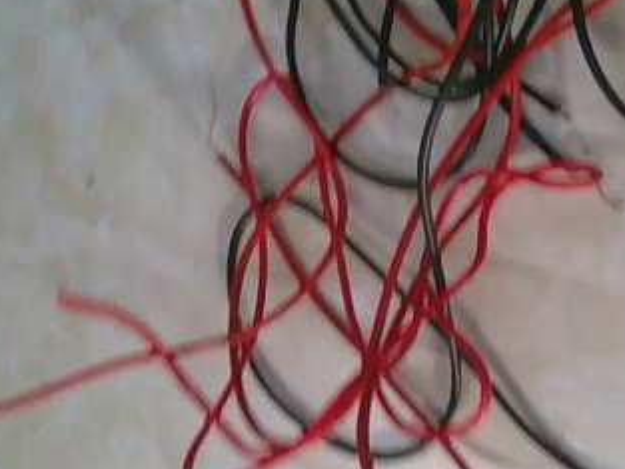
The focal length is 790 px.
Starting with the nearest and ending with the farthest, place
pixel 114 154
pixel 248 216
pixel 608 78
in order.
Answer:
pixel 608 78
pixel 248 216
pixel 114 154

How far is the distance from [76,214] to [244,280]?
0.08 metres

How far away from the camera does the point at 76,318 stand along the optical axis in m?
0.34

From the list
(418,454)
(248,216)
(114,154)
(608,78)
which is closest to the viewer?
(608,78)

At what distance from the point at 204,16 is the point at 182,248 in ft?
0.28

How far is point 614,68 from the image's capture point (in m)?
0.23

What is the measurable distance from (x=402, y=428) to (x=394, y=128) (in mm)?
101

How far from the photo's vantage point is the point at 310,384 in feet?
0.93

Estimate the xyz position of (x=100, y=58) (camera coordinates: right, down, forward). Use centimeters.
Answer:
(-8.1, -6.8, 32.2)

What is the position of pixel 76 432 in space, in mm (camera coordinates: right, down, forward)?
(-95, 81, 338)

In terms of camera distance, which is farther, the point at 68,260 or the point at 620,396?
the point at 68,260

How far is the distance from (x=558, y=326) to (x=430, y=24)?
10.6 centimetres

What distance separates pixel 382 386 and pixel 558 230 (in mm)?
81

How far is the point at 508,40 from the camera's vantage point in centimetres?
23.3

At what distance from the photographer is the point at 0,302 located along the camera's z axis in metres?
0.35

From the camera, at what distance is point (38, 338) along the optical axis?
1.135 feet

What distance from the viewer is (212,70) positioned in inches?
11.67

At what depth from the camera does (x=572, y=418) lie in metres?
0.24

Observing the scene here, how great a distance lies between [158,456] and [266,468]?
0.164 ft

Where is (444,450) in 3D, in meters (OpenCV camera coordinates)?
(0.044, 0.072, 0.259)

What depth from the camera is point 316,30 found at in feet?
0.90

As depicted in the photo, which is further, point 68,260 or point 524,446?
point 68,260
